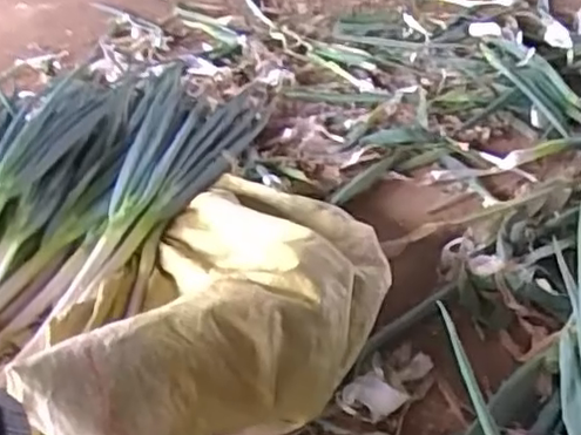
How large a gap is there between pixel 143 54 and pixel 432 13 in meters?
0.864

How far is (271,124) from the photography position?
1623 millimetres

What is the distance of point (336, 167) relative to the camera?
1450 mm

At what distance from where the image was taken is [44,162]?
54.64 inches

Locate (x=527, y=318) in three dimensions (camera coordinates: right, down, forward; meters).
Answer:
(0.344, 0.146, 1.052)

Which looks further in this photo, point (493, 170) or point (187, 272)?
point (493, 170)

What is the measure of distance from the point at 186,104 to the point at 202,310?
84.4cm

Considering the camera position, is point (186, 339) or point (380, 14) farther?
point (380, 14)

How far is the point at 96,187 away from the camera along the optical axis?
136.4 centimetres

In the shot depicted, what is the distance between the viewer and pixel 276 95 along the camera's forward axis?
1745 millimetres

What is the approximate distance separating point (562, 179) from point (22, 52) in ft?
5.248

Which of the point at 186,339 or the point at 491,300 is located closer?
the point at 186,339

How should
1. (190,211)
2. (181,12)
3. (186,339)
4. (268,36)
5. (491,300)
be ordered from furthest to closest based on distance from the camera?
(181,12)
(268,36)
(190,211)
(491,300)
(186,339)

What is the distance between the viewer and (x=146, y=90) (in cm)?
176.5

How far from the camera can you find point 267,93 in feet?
5.759

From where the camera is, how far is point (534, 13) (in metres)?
2.094

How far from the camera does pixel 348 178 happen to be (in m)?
1.428

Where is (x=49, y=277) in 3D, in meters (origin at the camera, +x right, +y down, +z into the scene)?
(-0.394, 0.098, 1.175)

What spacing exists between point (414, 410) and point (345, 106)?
88.6 centimetres

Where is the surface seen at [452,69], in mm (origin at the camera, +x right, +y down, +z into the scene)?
(401, -366, 1801)

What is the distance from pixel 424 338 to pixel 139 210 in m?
0.552

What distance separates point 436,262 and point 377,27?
1.053 m

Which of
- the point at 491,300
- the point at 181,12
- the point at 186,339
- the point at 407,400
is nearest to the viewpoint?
the point at 186,339
